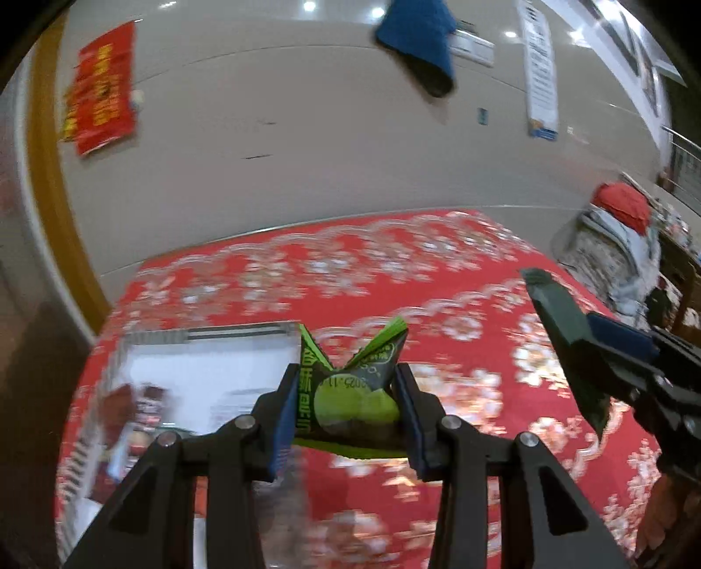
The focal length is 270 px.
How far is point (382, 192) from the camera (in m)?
0.574
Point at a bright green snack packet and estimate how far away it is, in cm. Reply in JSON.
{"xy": [346, 408], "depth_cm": 9.3}
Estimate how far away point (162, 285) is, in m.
0.380
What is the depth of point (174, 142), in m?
0.370
